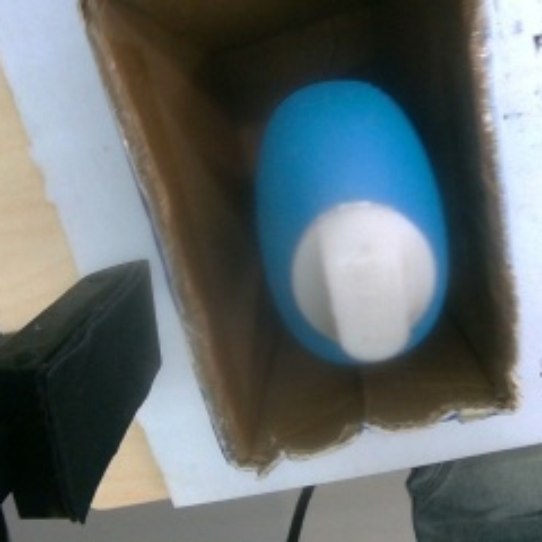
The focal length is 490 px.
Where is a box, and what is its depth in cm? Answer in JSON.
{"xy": [186, 107], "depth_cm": 18.8}
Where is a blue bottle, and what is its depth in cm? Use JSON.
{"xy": [353, 238], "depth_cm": 10.7}
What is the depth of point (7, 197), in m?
0.327
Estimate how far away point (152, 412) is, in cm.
34.4
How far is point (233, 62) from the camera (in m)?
0.277
